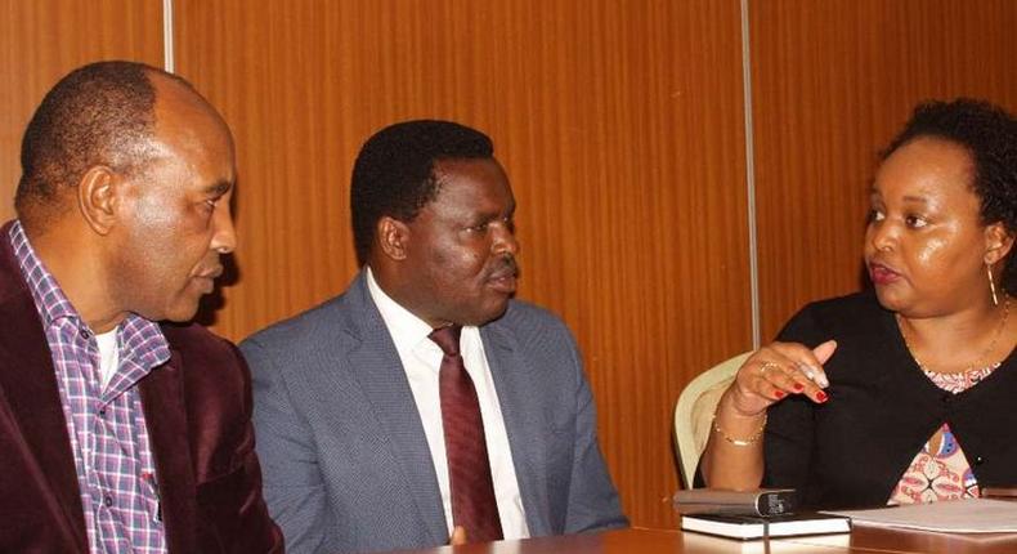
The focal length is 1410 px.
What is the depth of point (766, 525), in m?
2.307
